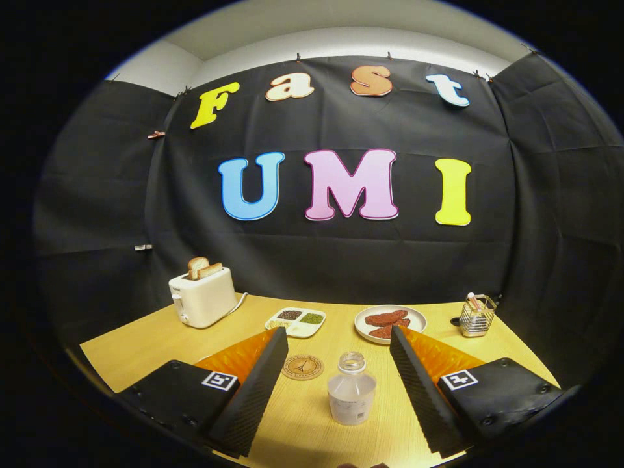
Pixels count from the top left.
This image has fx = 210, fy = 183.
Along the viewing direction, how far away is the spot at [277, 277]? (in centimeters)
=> around 85.1 centimetres
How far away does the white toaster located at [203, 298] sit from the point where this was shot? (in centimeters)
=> around 53.6 centimetres
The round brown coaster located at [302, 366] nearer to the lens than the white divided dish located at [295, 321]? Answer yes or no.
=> yes
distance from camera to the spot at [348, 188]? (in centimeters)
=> around 76.4 centimetres
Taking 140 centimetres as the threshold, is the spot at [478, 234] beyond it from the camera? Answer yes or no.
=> no
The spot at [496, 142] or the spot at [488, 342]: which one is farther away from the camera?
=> the spot at [496, 142]
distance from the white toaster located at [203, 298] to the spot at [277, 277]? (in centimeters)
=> around 36.1 centimetres
